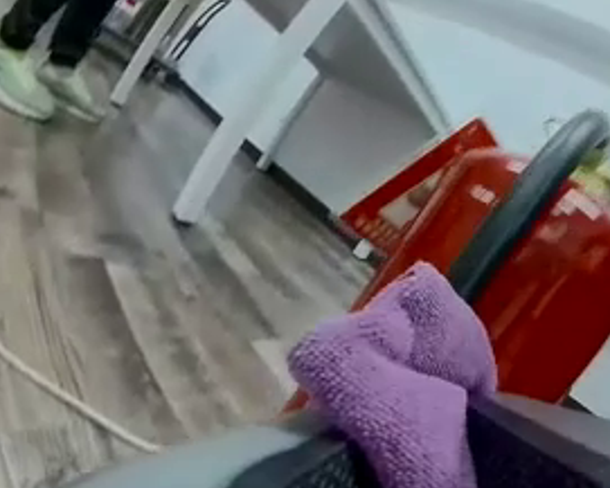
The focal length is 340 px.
Where in the image can you see the cloth? (417, 441)
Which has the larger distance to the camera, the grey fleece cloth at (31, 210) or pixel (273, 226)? not in the image
What is the depth value of pixel (350, 444) (centimeters)? No need to be exact. Say it as you would aloud. eight centimetres
